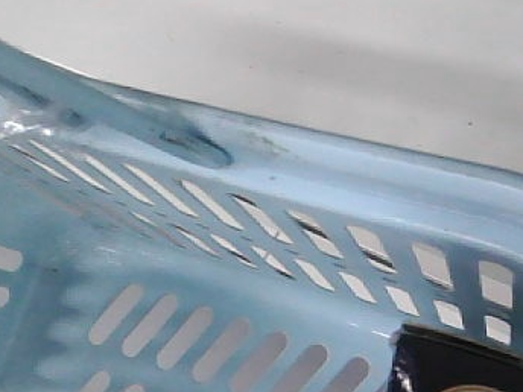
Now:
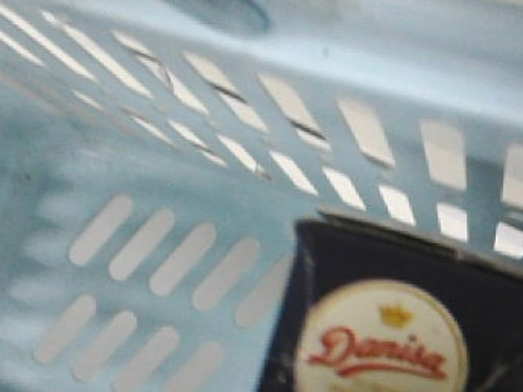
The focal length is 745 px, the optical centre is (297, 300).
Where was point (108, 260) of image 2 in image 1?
[121, 340]
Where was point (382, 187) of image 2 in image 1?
[340, 273]
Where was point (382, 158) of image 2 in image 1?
[332, 251]
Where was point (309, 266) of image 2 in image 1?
moved
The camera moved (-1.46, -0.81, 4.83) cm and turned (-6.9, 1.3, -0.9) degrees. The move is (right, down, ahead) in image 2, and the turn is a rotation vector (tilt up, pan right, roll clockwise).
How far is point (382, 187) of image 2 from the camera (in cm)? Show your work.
Same point in image 1: (340, 273)
Lens distortion: small
Without the rotation = (340, 273) rotated by (6.9, -1.3, 0.9) degrees = (325, 183)
Shift in x = 325 - 382 = -57 px
Pixels from centre = 325 - 297 = 28 px
Depth = (focal length * move right - pixels from centre * move ahead) / shift = (745 * (-1.46) - 28 * 4.83) / (-57) = (-1087.7 - 135.24) / (-57) = -1222.94 / (-57) = 21.5 cm
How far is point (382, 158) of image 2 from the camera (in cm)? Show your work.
Same point in image 1: (332, 251)
Lens distortion: small
Without the rotation = (332, 251) rotated by (6.9, -1.3, 0.9) degrees = (317, 160)
Shift in x = 317 - 382 = -65 px
Pixels from centre = 317 - 297 = 20 px
Depth = (focal length * move right - pixels from centre * move ahead) / shift = (745 * (-1.46) - 20 * 4.83) / (-65) = (-1087.7 - 96.6) / (-65) = -1184.3 / (-65) = 18.2 cm
